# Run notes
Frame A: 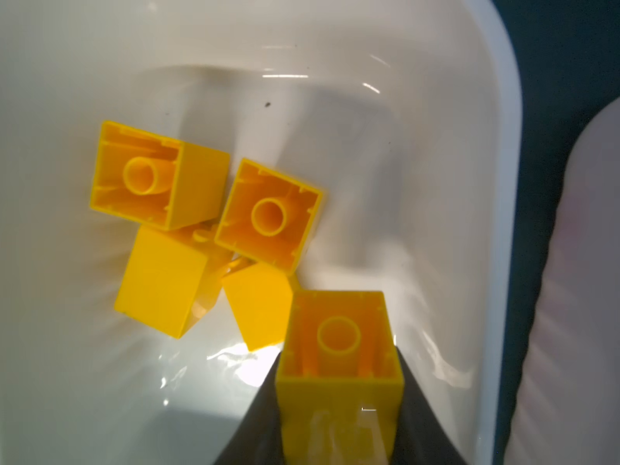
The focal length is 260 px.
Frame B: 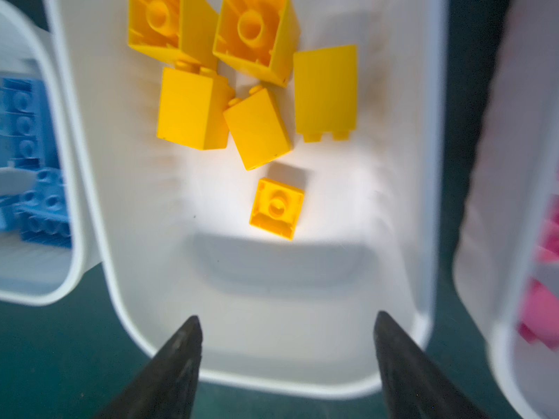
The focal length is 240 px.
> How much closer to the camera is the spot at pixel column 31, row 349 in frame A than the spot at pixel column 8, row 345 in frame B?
17.2 centimeters
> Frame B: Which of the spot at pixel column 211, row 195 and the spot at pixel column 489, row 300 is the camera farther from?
the spot at pixel column 211, row 195
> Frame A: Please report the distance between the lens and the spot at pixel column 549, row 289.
11.8 centimeters
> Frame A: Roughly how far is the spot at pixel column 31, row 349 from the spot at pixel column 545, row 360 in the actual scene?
21.2 centimeters
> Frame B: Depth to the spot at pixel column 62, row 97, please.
11.5 centimeters
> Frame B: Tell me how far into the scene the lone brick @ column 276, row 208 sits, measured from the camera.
16.1 centimeters
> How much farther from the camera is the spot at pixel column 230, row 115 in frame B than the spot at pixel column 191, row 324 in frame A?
2.1 centimeters
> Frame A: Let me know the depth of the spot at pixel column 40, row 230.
10.4 centimeters
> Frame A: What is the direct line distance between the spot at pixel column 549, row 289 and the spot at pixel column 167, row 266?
17.5 centimeters
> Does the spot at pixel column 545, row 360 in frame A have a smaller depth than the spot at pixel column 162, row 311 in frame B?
yes
